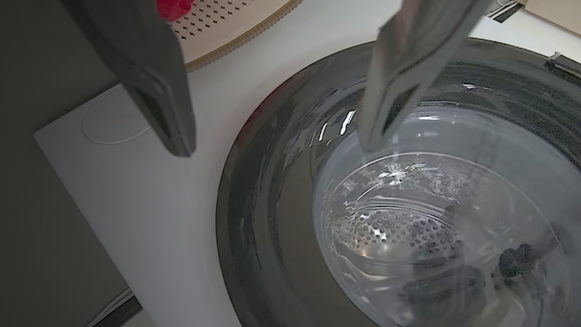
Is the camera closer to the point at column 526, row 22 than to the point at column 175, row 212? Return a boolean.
false
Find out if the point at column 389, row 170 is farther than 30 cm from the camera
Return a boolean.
true
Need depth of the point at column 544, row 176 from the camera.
The distance from the camera to the point at column 544, row 176 comes out to 48.2 cm.
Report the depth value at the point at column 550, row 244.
In this image, the depth of the point at column 550, row 244 is roughly 43.7 cm.
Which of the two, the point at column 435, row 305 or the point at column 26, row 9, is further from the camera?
Of the point at column 435, row 305 and the point at column 26, row 9, the more remote from the camera is the point at column 26, row 9.
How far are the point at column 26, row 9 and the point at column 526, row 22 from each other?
A string stretched from the point at column 26, row 9 to the point at column 526, row 22 would measure 141.8 cm.
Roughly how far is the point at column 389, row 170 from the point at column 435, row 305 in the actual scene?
Straight-line distance, the point at column 389, row 170 to the point at column 435, row 305: 17.5 cm.
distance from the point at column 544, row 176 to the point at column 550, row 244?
The direct distance between the point at column 544, row 176 and the point at column 550, row 244 works out to 8.7 cm.
